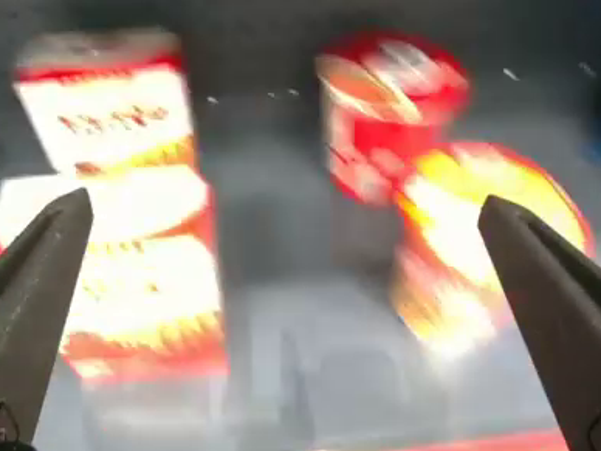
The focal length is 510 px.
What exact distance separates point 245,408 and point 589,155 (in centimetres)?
38.9

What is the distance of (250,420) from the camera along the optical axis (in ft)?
1.029

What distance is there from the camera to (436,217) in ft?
0.948

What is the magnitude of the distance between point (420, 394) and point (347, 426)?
0.053m

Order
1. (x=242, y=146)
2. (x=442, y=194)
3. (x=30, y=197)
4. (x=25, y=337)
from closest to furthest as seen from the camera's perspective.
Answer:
1. (x=25, y=337)
2. (x=30, y=197)
3. (x=442, y=194)
4. (x=242, y=146)

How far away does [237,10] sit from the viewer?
1.350 ft

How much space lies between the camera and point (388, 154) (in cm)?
38.9

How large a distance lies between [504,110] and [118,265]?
0.416 metres

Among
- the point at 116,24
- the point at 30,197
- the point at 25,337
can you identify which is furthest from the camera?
the point at 116,24

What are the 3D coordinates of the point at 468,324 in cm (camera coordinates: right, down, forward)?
(10.0, 6.0, 31.6)

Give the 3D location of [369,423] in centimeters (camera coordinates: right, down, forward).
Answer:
(4.2, 12.2, 31.8)

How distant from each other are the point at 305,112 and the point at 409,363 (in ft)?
0.852

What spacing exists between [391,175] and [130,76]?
0.210 metres

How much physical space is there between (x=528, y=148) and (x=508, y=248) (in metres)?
0.419

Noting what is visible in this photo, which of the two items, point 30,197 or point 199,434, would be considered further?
point 199,434

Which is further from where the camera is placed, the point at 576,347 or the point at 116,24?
the point at 116,24

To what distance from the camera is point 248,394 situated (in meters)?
0.324

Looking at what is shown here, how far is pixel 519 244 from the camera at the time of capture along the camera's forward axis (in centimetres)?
11.1

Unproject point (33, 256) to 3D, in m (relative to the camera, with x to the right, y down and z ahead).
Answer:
(-0.051, 0.006, 0.092)

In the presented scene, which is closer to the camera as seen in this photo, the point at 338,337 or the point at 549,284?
the point at 549,284

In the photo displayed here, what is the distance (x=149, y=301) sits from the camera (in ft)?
0.884

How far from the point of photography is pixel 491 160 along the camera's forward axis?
320 millimetres

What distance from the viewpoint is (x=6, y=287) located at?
85 millimetres
